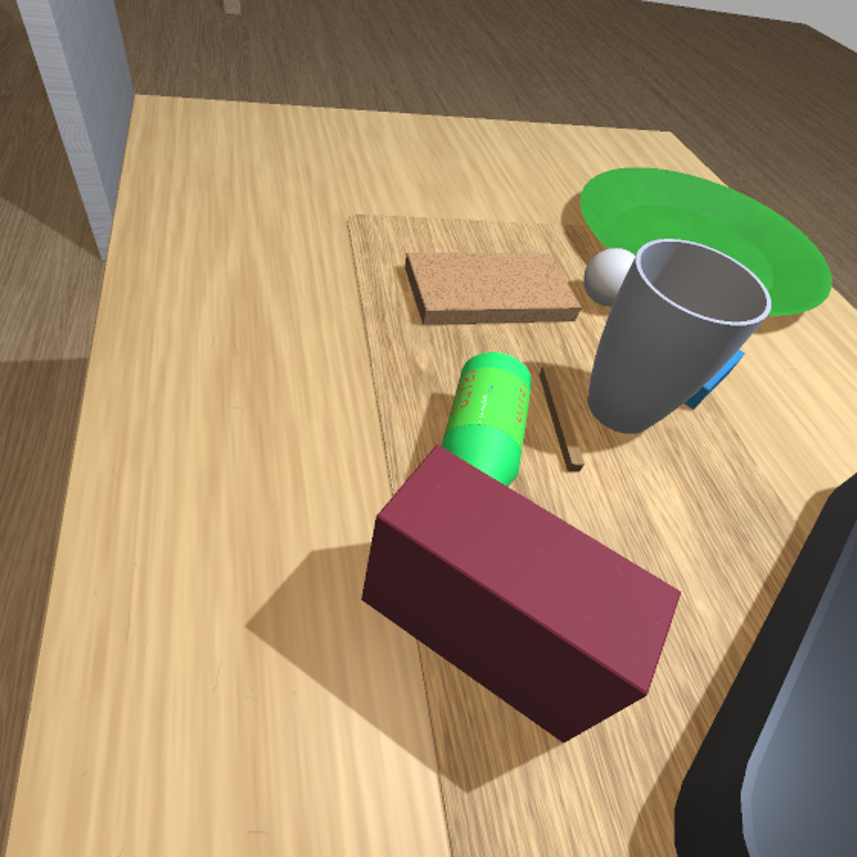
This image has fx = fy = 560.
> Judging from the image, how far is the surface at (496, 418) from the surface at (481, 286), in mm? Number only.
170
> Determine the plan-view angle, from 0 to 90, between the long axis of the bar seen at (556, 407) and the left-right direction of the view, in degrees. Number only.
85
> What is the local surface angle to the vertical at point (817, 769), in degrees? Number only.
90
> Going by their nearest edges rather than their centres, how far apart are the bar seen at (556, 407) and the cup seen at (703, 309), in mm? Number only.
20
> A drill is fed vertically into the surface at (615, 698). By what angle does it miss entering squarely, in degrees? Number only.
90
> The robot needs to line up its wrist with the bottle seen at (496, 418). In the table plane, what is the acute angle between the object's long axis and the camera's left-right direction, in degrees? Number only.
77
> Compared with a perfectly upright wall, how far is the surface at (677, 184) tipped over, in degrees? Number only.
64
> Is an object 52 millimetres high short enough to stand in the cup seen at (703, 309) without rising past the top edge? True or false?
True.
